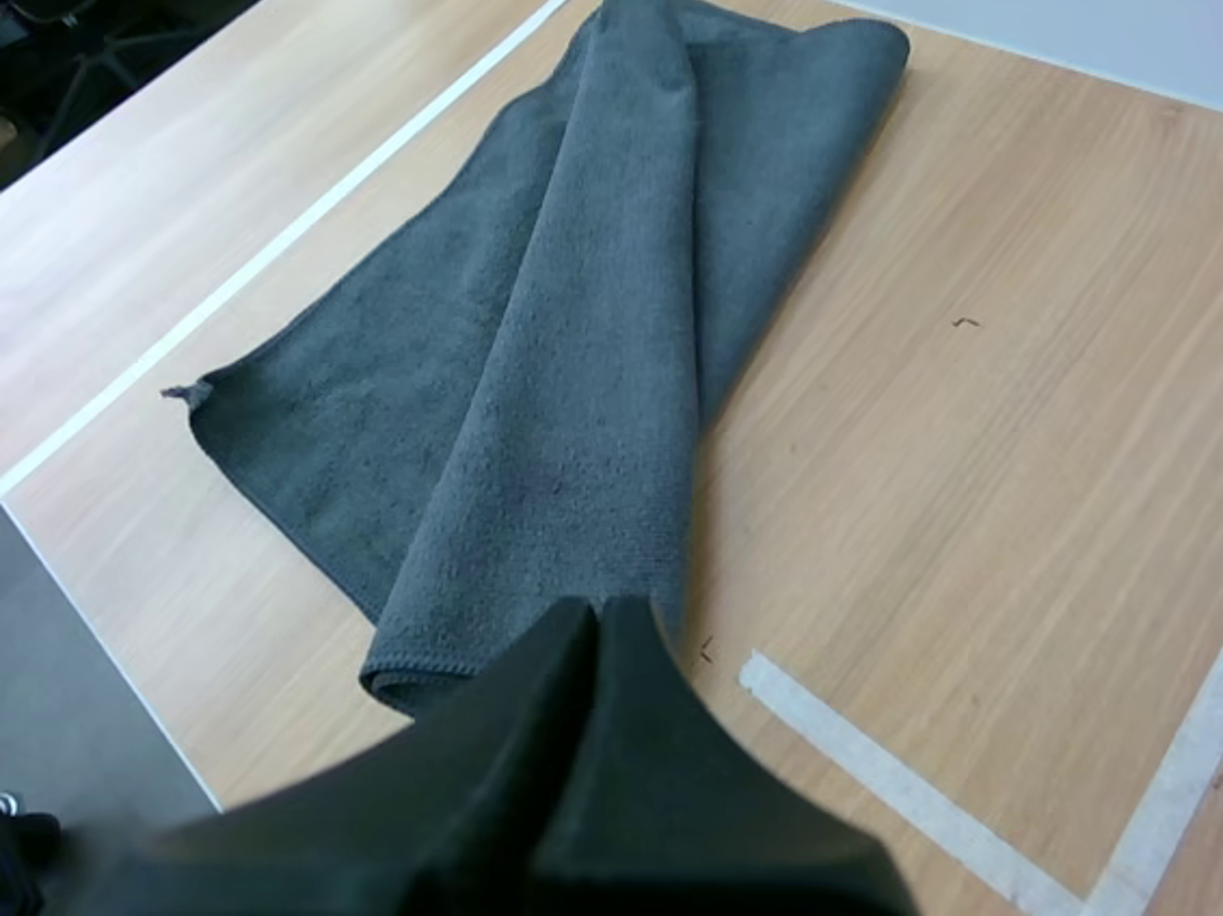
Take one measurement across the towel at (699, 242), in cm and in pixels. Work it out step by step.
Actual size: about 33.5 cm
Opposite edges: (345, 592), (906, 40)
Size in the image = sqrt((906 - 345)^2 + (592 - 40)^2) = 787 px
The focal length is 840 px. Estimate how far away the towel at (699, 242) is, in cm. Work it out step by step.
Distance from the camera = focal length * actual size / size in the image = 840 * 33.5 / 787 = 35.8 cm
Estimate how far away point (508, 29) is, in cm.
48.7
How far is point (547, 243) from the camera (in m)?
0.352
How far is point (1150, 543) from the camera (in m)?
0.264
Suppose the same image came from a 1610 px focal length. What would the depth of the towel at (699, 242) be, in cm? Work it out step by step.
Distance from the camera = focal length * actual size / size in the image = 1610 * 33.5 / 787 = 68.5 cm
